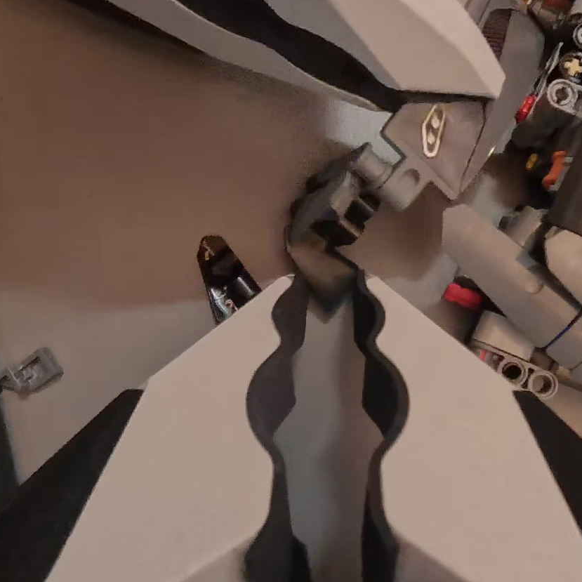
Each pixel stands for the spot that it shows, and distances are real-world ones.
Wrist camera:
Pixel column 85, row 168 and pixel column 470, row 333 sit about 11.6 centimetres from each other.
The distance between the lens and pixel column 549, row 474 is 7.5 centimetres.
Of pixel column 247, row 551 and pixel column 382, row 116, the more distant from the viewpoint is pixel column 382, row 116.
Of pixel column 530, row 355 and pixel column 85, row 168, nearest the camera position is pixel column 530, row 355.
Relative to the camera, pixel column 336, row 76 sits at a depth of 12.9 centimetres.
The estimated depth of pixel column 470, row 333 from the camera is 15.3 centimetres.
Pixel column 382, row 116 and pixel column 247, row 551 sit about 13.1 centimetres from each other.
